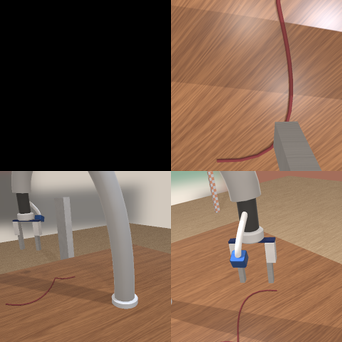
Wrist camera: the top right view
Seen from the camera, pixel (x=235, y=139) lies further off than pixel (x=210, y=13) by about 2.9 inches.
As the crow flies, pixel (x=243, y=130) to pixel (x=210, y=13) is 6.8 inches.
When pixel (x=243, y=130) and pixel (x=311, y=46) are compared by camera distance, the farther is pixel (x=243, y=130).
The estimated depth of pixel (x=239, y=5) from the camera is 9.7 inches.
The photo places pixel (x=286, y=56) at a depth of 10.8 inches.
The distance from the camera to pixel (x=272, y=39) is 10.5 inches.
